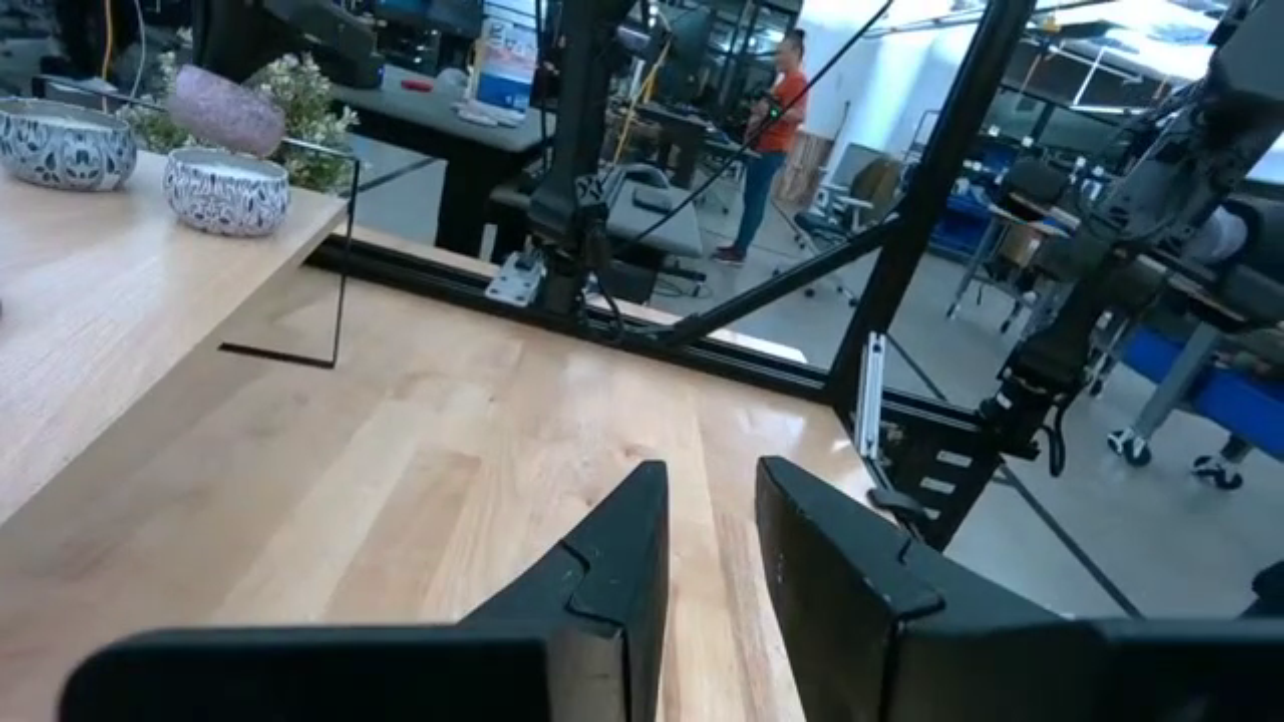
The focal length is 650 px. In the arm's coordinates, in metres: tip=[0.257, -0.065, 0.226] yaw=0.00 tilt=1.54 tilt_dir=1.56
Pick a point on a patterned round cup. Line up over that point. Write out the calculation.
Patterned round cup: at (225, 187)
Spot straight below the gripper: below the image
Offset right in the image ≈ -0.235 m
Offset up in the image ≈ 0.268 m
Image right, in the arm's axes = (cos(yaw), sin(yaw)) = (cos(0.00), sin(0.00)) = (1.000, 0.000)
Image up, in the arm's axes = (-sin(yaw), cos(yaw)) = (0.000, 1.000)
Move = offset right × image right + offset up × image up = -0.235 × (1.000, 0.000) + 0.268 × (0.000, 1.000) = (-0.235, 0.268) m
Target = tip + move = (0.257, -0.065) + (-0.235, 0.268) = (0.022, 0.203) m
Length of the move = √((-0.235)² + 0.268²) = 0.356 m
Lined up already (within 0.02 m)? 0.356 ≥ 0.02, so no
